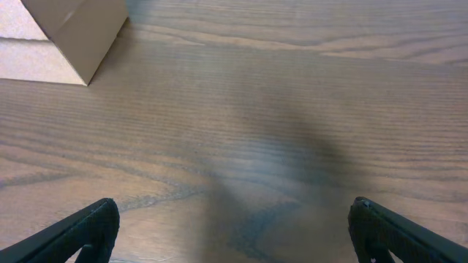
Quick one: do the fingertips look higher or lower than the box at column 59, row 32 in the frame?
lower
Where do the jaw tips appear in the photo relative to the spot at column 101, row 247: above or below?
above
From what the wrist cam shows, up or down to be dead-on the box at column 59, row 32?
up
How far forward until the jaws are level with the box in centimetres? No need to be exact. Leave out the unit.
16
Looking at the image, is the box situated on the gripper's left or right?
left
